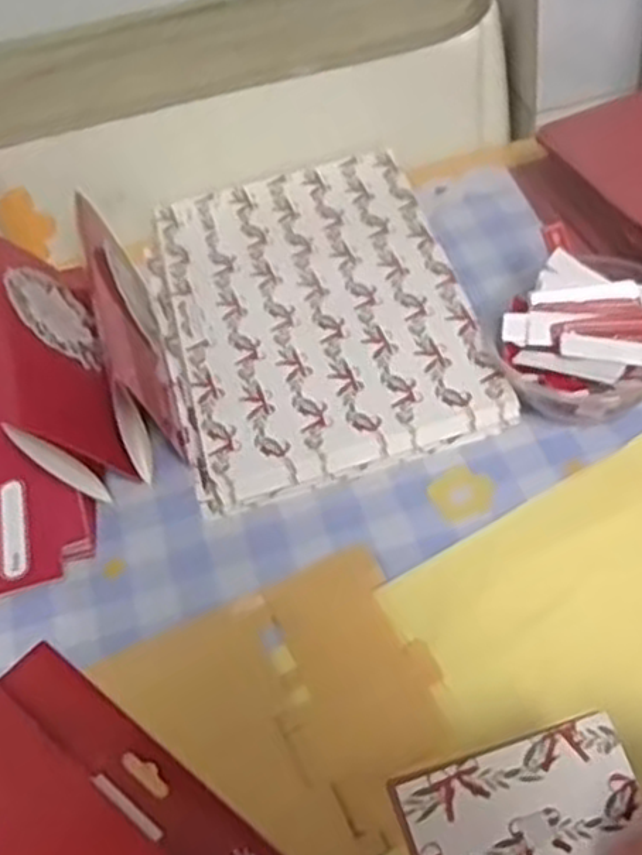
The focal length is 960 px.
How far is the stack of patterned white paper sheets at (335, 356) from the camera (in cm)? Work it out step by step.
Edge pixels: (169, 379), (463, 290)
Actual size ≈ 19.3 cm
Size in pixels = √((463 - 169)² + (379 - 290)²) = 307 px
Distance from the camera = focal length · actual size / size in pixels = 960 · 19.3 / 307 = 60.4 cm
